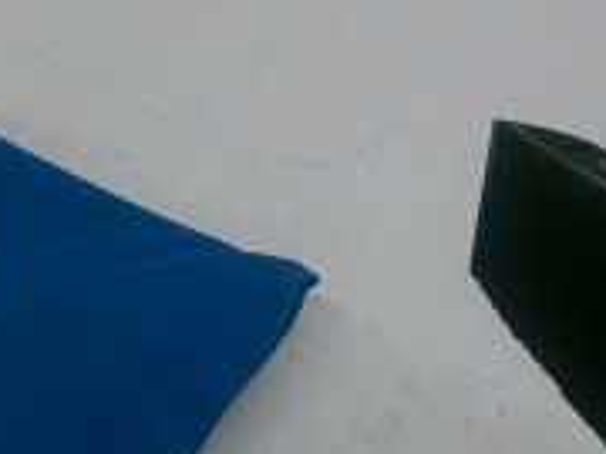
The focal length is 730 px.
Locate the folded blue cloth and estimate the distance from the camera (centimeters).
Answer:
(99, 341), 22.3 centimeters

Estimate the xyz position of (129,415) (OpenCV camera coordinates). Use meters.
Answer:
(-0.050, 0.055, 0.210)

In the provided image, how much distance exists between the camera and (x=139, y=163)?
28.5 cm

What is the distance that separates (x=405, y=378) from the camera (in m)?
0.228

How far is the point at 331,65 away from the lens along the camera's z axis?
12.68 inches

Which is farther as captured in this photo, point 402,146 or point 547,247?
point 402,146

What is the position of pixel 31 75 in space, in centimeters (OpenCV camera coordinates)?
(-12.6, -7.1, 32.2)

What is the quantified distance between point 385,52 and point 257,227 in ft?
0.365

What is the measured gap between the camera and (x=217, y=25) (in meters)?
0.343

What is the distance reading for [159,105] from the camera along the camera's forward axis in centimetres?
30.7

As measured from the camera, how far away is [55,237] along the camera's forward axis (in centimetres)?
25.1

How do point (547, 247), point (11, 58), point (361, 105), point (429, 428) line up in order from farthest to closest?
point (11, 58), point (361, 105), point (429, 428), point (547, 247)

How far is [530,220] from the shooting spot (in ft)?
0.323

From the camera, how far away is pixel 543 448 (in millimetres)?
216

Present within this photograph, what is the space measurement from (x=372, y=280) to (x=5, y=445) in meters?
0.125

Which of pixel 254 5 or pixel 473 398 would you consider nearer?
pixel 473 398

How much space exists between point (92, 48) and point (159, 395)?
0.618 ft

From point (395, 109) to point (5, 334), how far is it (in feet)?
0.570
